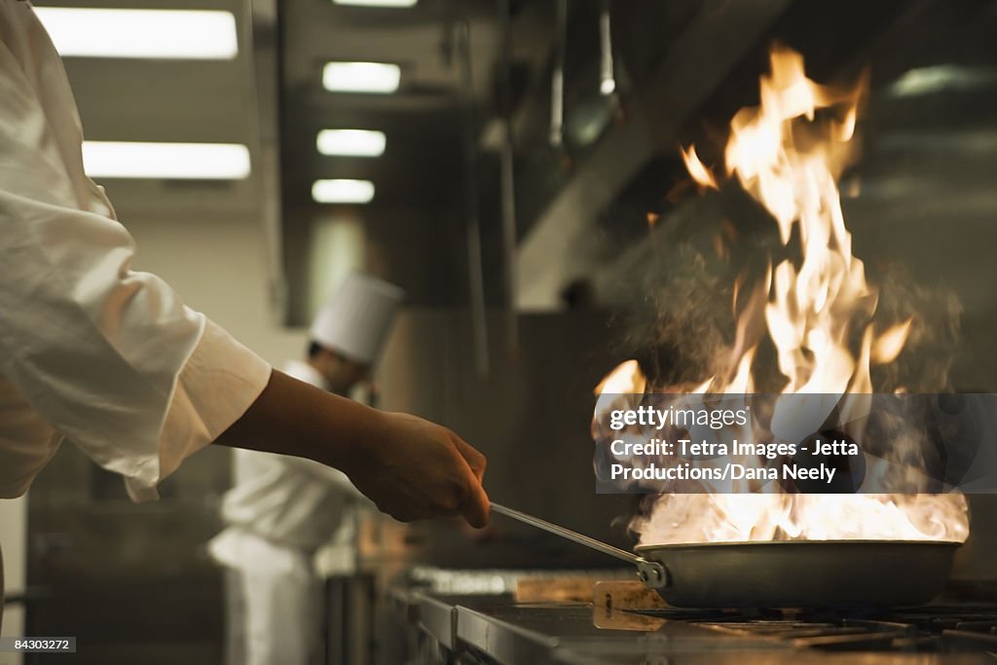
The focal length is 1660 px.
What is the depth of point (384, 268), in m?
5.16
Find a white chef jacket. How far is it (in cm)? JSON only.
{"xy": [283, 498], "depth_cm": 449.9}
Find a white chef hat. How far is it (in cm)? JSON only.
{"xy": [358, 318], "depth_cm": 453.3}
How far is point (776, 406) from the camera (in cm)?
265.3
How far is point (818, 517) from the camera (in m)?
2.48
